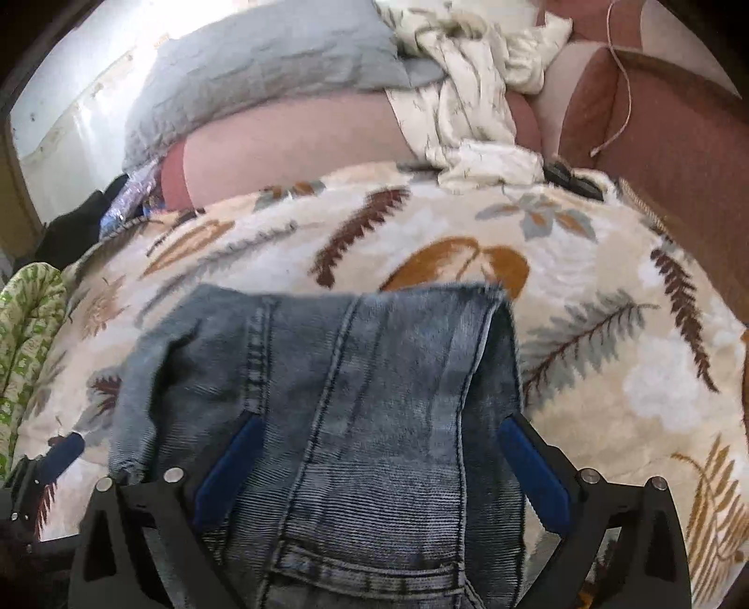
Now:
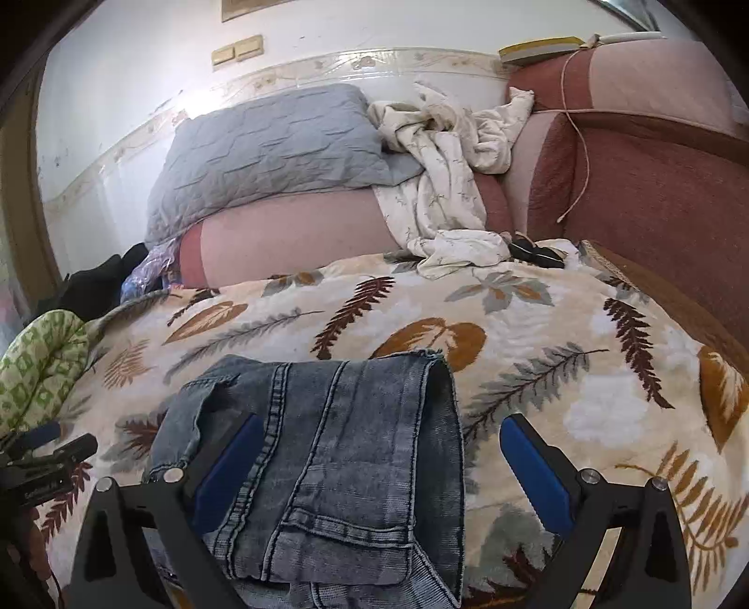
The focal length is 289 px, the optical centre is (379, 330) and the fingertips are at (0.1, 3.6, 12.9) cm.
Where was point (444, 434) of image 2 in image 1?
[499, 407]
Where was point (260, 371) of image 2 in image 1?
[233, 314]
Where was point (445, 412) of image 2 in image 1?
[502, 375]
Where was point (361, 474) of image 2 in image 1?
[387, 481]
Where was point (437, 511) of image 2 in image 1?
[491, 525]
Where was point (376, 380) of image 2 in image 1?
[408, 326]
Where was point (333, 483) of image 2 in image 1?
[345, 498]
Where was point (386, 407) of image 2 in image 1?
[421, 368]
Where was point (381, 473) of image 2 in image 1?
[416, 477]
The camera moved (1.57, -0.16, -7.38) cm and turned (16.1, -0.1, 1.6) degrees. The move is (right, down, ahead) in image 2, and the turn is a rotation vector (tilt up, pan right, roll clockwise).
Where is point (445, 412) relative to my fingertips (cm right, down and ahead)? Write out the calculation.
In image 1: (502, 375)
Lens distortion: small
Without the rotation = (502, 375) rotated by (-16.1, 0.1, -1.6) degrees = (516, 461)
Parallax in x = 516 − 445 = 71 px
Pixels from centre = 516 − 379 = 137 px
Depth = (focal length × move right − pixels from centre × move ahead) / parallax = (289 × 1.57 − 137 × (-7.38)) / 71 = (453.73 − (-1011.06)) / 71 = 1464.79 / 71 = 20.6 cm
Right of the camera ≈ 4.9 cm
Down from the camera ≈ 6.1 cm
Offset = (right, down, depth) − fingertips = (4.9, 6.1, 20.6) − (0.1, 3.6, 12.9) = (4.8, 2.5, 7.7) cm
Between the fingers? no
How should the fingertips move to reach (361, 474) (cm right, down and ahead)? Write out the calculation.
In image 1: (387, 481)
Lens distortion: noticeable, but triangulation still works here
Without the rotation = (387, 481) rotated by (-16.1, 0.1, -1.6) degrees = (396, 606)
Parallax in y = 606 − 474 = 132 px
Pixels from centre = 606 − 330 = 276 px
Depth = (focal length × move down − pixels from centre × move ahead) / parallax = (289 × (-0.16) − 276 × (-7.38)) / 132 = (-46.24 − (-2036.88)) / 132 = 1990.64 / 132 = 15.1 cm
Right of the camera ≈ -1.0 cm
Down from the camera ≈ 8.3 cm
Offset = (right, down, depth) − fingertips = (-1.0, 8.3, 15.1) − (0.1, 3.6, 12.9) = (-1.1, 4.7, 2.2) cm
Between the fingers? no
